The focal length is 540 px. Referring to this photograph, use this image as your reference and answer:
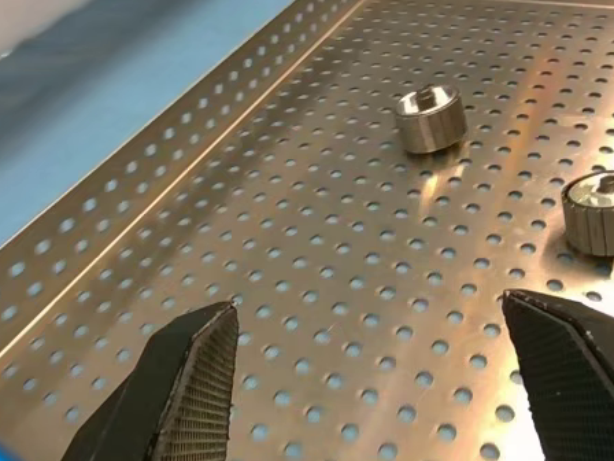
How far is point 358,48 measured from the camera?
0.407m

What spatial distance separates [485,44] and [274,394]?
288mm

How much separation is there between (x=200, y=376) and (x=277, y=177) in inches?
9.66

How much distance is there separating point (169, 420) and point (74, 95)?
0.440 m

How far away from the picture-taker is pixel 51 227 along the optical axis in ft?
0.918

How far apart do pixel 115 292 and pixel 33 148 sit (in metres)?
0.186

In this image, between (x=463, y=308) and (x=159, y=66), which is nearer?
(x=463, y=308)

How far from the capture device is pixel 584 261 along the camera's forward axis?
23.4cm

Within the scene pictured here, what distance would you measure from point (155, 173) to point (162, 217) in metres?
0.031

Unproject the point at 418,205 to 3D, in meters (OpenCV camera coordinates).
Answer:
(0.058, -0.013, 0.280)

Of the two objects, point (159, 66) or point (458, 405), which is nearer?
point (458, 405)

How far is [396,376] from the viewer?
0.214 meters

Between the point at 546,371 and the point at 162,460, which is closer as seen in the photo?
the point at 162,460

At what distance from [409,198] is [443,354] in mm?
95

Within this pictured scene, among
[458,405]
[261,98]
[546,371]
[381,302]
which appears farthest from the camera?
[261,98]

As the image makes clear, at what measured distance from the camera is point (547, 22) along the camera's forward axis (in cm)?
37.9

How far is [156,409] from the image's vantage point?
68mm

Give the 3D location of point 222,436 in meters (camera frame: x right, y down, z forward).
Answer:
(-0.014, 0.035, 0.090)

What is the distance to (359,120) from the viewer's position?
343 millimetres

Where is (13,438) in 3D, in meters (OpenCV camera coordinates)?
(-0.126, 0.089, 0.228)

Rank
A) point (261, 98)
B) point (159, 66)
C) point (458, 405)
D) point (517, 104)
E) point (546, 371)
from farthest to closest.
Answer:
point (159, 66)
point (261, 98)
point (517, 104)
point (458, 405)
point (546, 371)

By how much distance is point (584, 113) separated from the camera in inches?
11.98

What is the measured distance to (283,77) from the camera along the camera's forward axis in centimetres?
39.8
